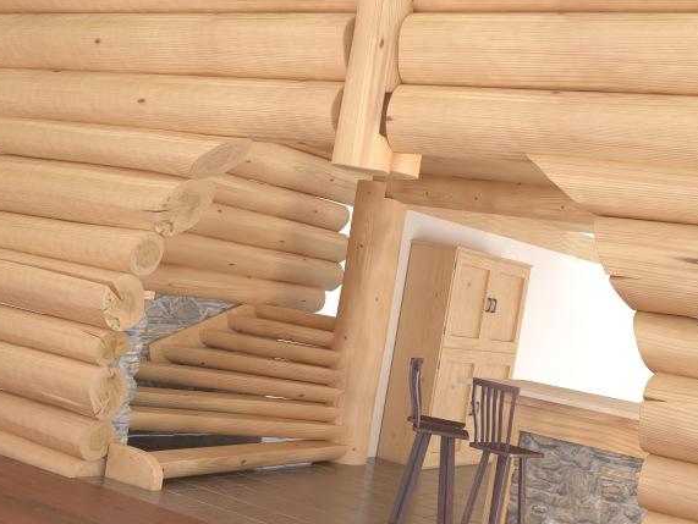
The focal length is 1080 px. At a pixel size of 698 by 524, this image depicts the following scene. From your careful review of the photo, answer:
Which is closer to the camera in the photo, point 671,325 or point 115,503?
point 671,325

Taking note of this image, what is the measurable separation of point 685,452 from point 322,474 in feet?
16.5

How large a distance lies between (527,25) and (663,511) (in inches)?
117

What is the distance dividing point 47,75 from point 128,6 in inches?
38.4

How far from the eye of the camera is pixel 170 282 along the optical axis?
35.0 feet

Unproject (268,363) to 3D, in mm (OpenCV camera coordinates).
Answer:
(-811, 1025, 10938)

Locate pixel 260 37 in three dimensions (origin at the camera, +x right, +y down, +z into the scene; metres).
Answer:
(-0.62, -1.59, 7.79)

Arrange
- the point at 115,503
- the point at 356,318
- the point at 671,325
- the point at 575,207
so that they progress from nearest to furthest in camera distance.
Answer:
the point at 671,325, the point at 115,503, the point at 575,207, the point at 356,318

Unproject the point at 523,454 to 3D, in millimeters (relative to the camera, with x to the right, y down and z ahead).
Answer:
(1220, 1347, 7473)

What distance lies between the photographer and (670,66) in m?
6.05

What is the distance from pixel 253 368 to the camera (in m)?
11.0

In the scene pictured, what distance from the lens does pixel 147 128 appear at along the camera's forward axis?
8517 millimetres

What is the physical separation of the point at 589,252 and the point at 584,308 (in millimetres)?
840

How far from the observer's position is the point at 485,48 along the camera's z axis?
265 inches

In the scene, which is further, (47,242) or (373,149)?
(47,242)

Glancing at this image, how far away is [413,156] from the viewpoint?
7.51 metres

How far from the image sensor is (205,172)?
8.23 metres

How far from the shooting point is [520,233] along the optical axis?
13.9m

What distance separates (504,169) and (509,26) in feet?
9.59

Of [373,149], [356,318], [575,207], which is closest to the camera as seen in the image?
[373,149]

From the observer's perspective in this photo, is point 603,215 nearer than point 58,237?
Yes

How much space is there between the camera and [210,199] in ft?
28.4

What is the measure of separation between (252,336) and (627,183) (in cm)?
600
